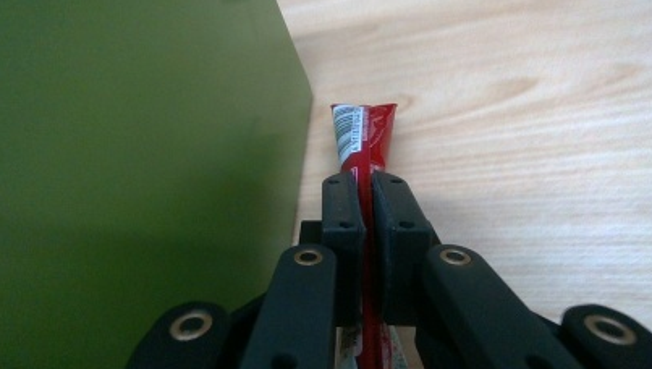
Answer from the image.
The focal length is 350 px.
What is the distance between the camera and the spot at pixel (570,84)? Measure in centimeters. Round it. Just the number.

14

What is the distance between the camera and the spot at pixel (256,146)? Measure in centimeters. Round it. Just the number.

12

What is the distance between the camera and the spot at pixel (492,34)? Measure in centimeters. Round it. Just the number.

17

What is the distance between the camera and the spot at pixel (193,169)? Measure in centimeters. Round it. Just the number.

8

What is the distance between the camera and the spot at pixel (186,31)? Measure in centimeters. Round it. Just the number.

9

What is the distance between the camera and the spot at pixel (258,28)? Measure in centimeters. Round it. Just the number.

12

